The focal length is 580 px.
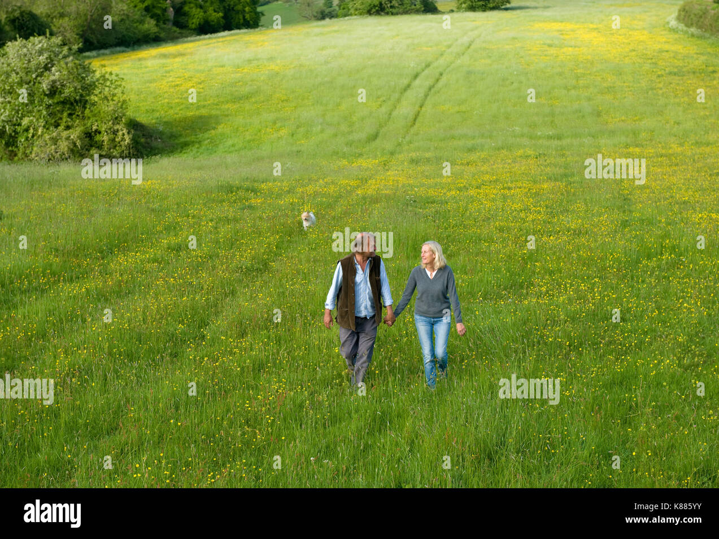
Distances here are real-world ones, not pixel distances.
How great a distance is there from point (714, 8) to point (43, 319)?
6602cm

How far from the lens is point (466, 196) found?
20932 millimetres

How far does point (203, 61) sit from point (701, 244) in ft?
172

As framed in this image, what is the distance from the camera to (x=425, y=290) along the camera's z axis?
26.4 feet

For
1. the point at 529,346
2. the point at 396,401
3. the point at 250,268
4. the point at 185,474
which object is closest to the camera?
the point at 185,474

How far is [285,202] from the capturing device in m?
20.2

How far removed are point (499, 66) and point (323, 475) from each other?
165ft

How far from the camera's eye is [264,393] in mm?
7483

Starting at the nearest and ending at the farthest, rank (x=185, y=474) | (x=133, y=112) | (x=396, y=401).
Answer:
1. (x=185, y=474)
2. (x=396, y=401)
3. (x=133, y=112)

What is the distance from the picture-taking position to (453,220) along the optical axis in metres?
17.4

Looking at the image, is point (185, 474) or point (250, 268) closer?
point (185, 474)

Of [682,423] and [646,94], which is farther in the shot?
[646,94]

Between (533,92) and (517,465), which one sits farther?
(533,92)

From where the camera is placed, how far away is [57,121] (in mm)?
32750

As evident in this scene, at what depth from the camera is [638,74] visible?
46504 millimetres

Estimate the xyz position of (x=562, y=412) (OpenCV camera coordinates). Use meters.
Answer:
(2.39, 1.68, 6.80)

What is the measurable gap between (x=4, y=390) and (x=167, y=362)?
2063 millimetres

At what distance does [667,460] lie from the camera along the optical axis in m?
5.84

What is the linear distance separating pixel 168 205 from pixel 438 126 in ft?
79.0

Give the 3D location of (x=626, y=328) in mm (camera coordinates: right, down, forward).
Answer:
(4364, 962, 9445)

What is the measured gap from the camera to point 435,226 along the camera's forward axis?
16.8 m

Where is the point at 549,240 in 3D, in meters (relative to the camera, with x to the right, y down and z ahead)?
(4.90, -0.74, 14.90)

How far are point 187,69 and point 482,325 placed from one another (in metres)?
51.1
